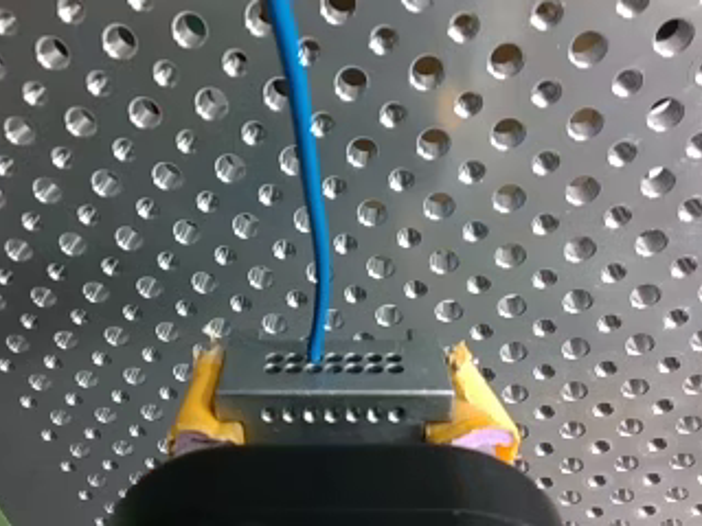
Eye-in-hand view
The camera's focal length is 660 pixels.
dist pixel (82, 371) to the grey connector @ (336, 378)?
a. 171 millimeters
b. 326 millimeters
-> a
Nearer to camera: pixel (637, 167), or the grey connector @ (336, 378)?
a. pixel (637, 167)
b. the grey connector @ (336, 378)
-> b
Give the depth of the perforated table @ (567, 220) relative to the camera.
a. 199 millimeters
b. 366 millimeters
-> a
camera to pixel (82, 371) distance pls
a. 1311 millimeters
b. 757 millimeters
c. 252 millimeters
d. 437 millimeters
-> c
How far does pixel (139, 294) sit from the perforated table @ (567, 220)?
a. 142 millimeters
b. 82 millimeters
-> a
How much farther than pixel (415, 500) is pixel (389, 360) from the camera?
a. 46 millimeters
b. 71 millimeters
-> a
